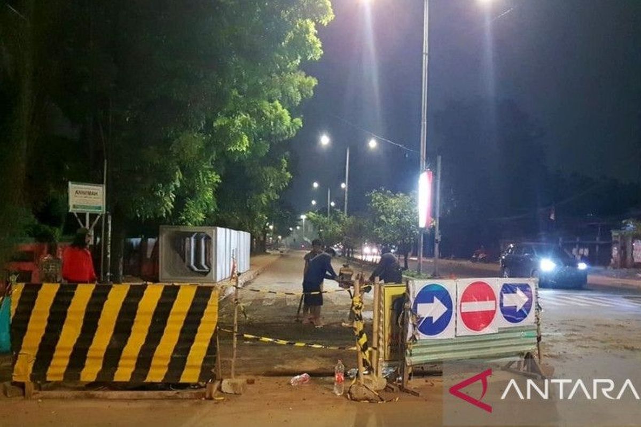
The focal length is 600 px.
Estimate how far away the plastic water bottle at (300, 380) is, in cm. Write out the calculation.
Opposite edges: (289, 383), (310, 376)
Physical size ≈ 27.3 cm
Size in the image = √((310 - 289)² + (383 - 376)²) = 22 px
Distance = focal length · physical size / size in the image = 600 · 27.3 / 22 = 744.5 cm
